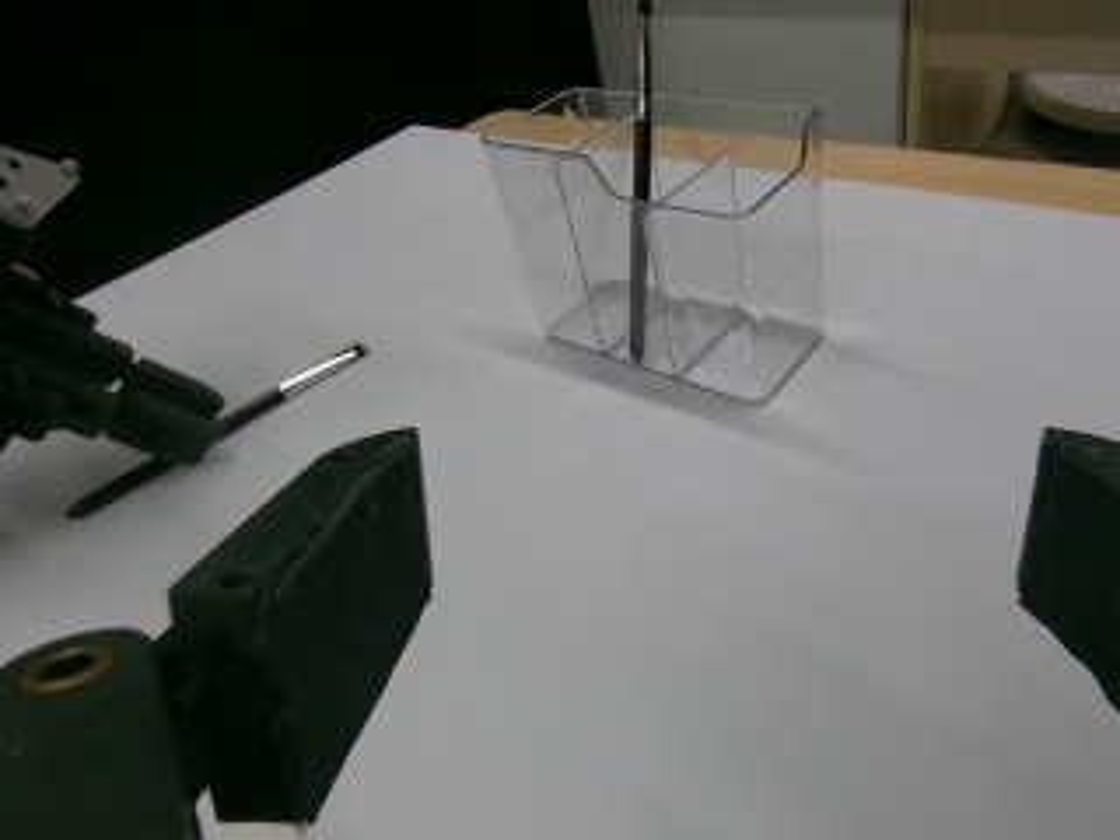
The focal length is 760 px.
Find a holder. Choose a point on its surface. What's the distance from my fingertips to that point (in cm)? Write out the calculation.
Where the fingertips would meet: pixel (716, 463), depth ≈ 11.2 cm
Holder: pixel (726, 218), depth ≈ 25.7 cm
Ahead = object depth - fingertip depth = 25.7 - 11.2 = 14.5 cm
Right of the fingertips ≈ 1.5 cm
Down from the fingertips ≈ -7.4 cm
Straight-line distance = sqrt(ahead^2 + right^2 + down^2) = sqrt(14.5^2 + 1.5^2 + (-7.4)^2) = 16.3 cm
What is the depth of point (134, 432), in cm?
32.3
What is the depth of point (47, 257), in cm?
112.0
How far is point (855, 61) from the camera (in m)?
1.430
